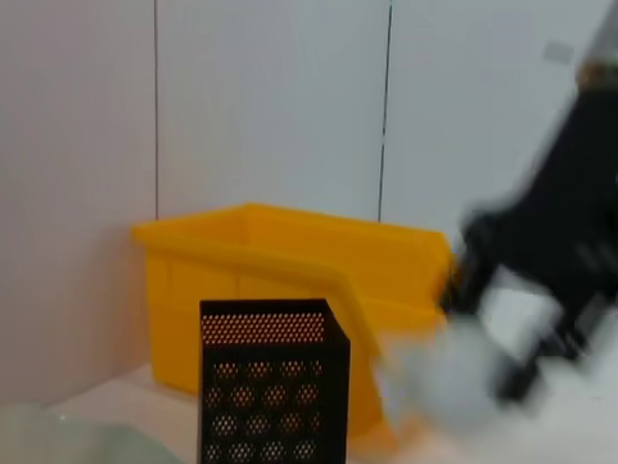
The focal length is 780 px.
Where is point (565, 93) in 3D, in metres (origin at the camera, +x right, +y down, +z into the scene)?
(0.278, -0.150, 0.845)

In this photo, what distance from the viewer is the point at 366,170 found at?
3.076 ft

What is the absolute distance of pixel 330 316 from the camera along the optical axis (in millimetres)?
423

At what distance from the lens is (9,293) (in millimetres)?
507

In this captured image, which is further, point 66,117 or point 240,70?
point 240,70

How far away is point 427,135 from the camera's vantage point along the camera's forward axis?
0.926m

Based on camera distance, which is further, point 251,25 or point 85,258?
point 251,25

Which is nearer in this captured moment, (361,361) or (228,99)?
(361,361)

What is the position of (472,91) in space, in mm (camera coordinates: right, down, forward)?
(187, -161, 892)

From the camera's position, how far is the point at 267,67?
2.386 ft

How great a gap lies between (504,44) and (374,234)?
0.381 metres

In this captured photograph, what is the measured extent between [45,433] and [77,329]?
6.19 inches

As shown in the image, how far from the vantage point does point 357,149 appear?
911mm

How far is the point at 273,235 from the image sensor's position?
2.139ft

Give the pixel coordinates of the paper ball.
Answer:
(451, 372)

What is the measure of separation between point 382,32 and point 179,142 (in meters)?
0.387

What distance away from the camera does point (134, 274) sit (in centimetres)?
60.6

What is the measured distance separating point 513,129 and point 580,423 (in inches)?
16.21
